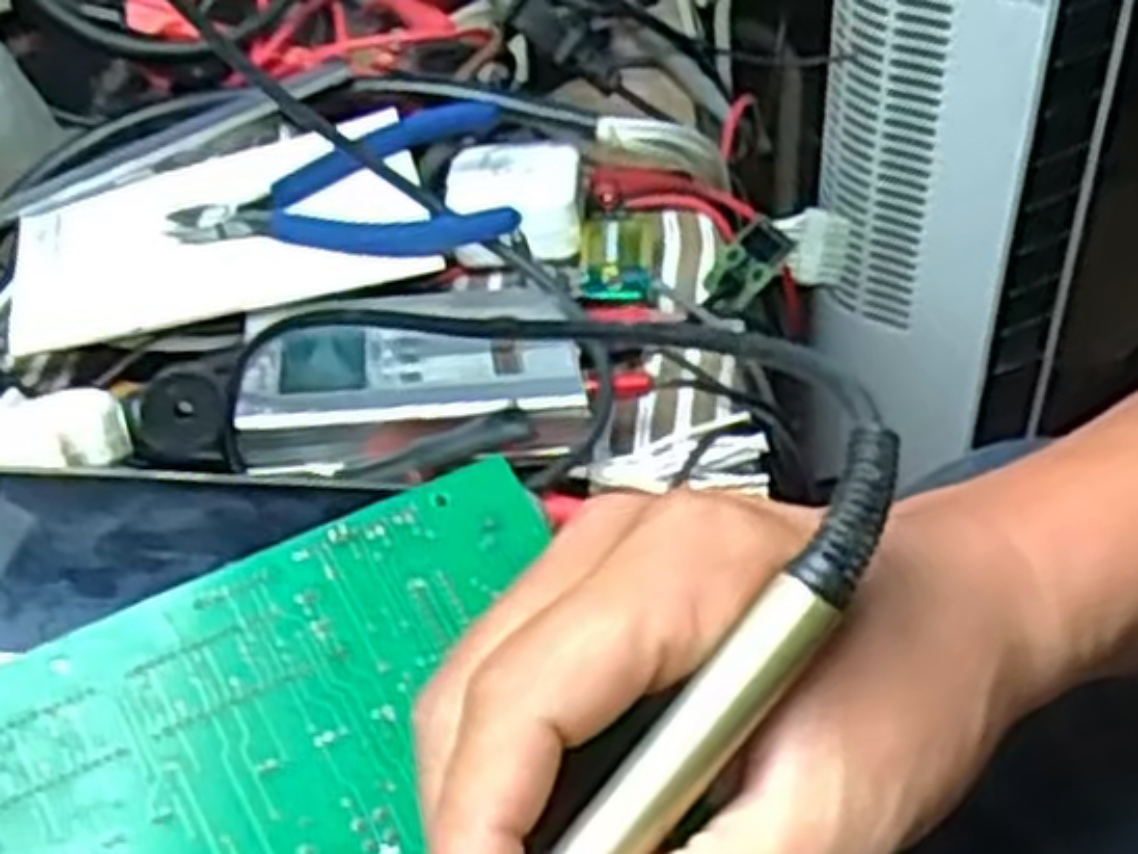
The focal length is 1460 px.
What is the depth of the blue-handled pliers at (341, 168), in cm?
49.8
